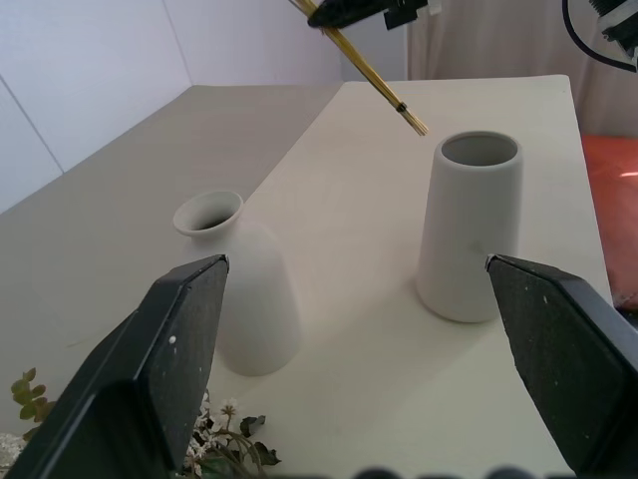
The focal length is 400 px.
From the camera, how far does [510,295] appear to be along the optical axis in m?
0.092

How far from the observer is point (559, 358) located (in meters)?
0.073

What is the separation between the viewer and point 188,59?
91.2 centimetres

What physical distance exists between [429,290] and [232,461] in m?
0.189

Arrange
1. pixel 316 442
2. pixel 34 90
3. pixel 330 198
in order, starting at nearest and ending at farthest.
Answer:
pixel 316 442, pixel 330 198, pixel 34 90

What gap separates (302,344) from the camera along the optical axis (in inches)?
12.95

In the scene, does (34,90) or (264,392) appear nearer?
(264,392)

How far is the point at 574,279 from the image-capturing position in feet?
0.248

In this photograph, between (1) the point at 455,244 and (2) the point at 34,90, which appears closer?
(1) the point at 455,244

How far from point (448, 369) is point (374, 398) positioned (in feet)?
0.195

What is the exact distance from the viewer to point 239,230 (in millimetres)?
251

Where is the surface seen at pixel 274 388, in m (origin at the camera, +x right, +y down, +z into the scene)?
(-0.035, 0.112, 0.301)

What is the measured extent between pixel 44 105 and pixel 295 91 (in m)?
0.444

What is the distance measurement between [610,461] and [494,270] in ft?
0.150

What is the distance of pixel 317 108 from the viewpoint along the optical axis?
71.8 centimetres

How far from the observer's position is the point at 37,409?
0.831 ft

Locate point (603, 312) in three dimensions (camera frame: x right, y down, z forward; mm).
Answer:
(49, 12, 67)

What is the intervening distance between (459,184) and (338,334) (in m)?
0.159

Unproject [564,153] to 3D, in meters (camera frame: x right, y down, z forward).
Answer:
(0.302, -0.111, 0.478)

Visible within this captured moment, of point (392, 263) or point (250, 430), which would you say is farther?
point (392, 263)

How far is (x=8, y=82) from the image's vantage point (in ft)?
1.877

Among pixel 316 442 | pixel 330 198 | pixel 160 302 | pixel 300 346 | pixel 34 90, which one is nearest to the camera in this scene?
pixel 160 302

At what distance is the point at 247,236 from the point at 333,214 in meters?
0.214
